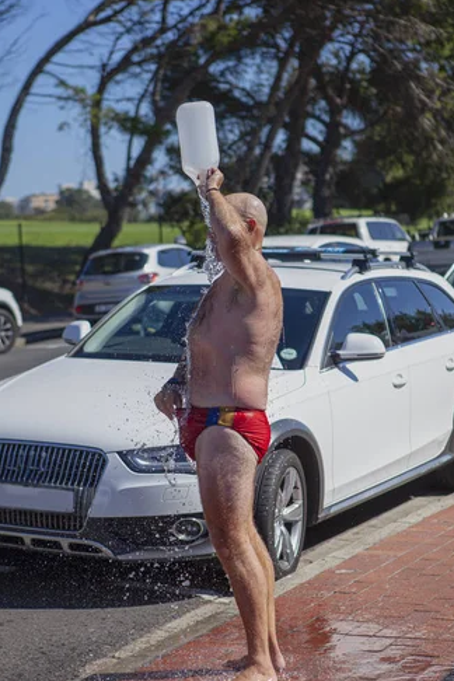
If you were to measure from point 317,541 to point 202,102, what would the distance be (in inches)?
142

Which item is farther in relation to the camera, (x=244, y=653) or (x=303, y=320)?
(x=303, y=320)

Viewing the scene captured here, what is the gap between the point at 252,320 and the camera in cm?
470

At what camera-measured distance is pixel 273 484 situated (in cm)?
646

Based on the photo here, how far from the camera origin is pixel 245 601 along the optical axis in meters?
4.79

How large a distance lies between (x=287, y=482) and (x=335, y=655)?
1.55m

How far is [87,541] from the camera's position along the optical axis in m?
6.30

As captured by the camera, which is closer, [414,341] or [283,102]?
[414,341]

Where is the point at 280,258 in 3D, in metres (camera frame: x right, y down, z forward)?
(0.36, -0.55, 8.82)

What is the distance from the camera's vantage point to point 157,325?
7.93m

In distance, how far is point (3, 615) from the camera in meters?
6.27

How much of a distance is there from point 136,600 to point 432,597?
1.47 metres

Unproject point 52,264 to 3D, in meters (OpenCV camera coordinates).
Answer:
(-5.21, -2.28, 39.31)

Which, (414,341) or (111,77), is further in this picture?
(111,77)

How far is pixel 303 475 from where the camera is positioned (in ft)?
22.4

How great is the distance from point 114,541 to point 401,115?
110 ft

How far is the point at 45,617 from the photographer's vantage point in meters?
6.21

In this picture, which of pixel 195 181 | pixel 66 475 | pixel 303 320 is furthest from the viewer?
pixel 303 320

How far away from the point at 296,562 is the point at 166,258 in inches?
734

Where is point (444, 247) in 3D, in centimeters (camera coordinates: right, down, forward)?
(444, -190, 2687)

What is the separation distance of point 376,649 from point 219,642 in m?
0.66

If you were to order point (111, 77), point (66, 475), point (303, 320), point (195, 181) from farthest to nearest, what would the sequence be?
point (111, 77) > point (303, 320) > point (66, 475) > point (195, 181)

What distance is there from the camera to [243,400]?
4.74 meters
